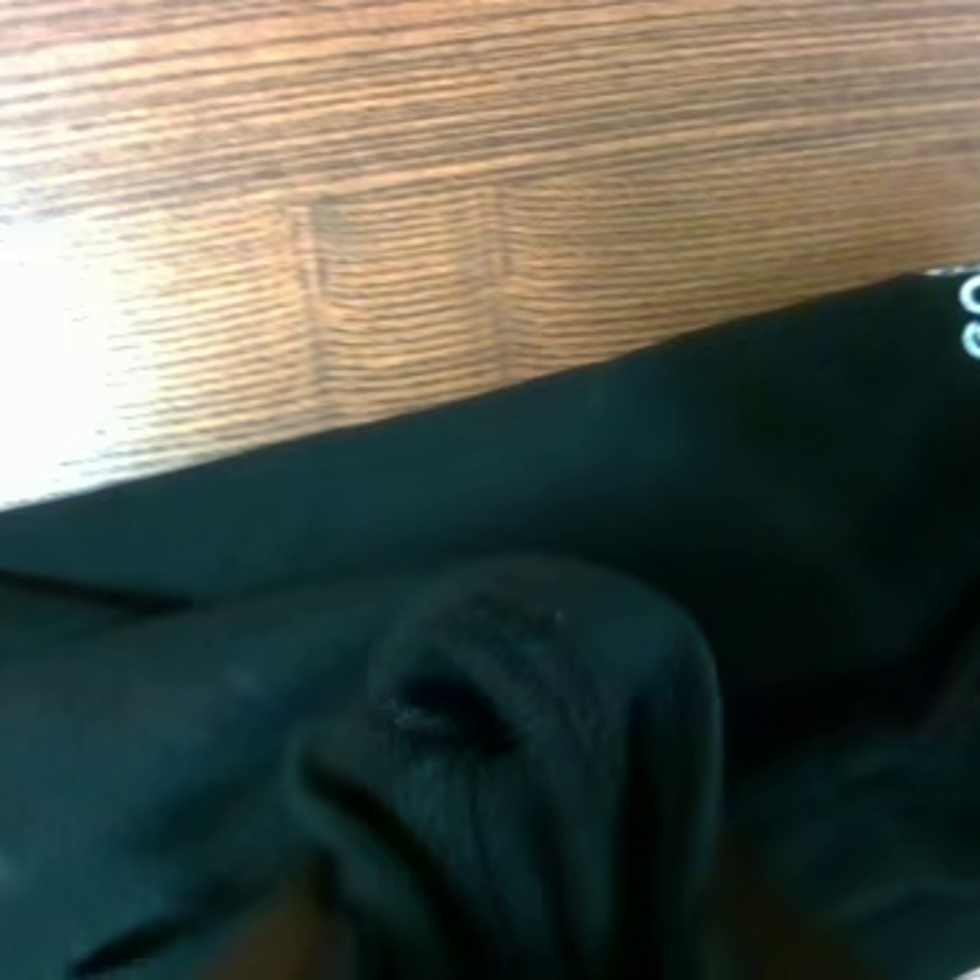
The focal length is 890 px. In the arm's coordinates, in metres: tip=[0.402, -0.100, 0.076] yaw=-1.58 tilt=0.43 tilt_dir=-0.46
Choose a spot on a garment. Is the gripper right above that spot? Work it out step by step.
Garment: at (896, 586)
Going straight down, the gripper lands at: (453, 626)
Gap right in the image ≈ 0.090 m
Gap up in the image ≈ 0.009 m
Image right, in the arm's axes = (cos(yaw), sin(yaw)) = (cos(-1.58), sin(-1.58)) = (-0.009, -1.000)
Image up, in the arm's axes = (-sin(yaw), cos(yaw)) = (1.000, -0.009)
Move = gap right · image right + gap up · image up = 0.090 · (-0.009, -1.000) + 0.009 · (1.000, -0.009) = (0.008, -0.090) m
New position = tip + move = (0.402, -0.100) + (0.008, -0.090) = (0.410, -0.190) m
Length of the move = √(0.008² + (-0.090)²) = 0.090 m
Lined up (within 0.02 m)? 0.090 ≥ 0.02, so no
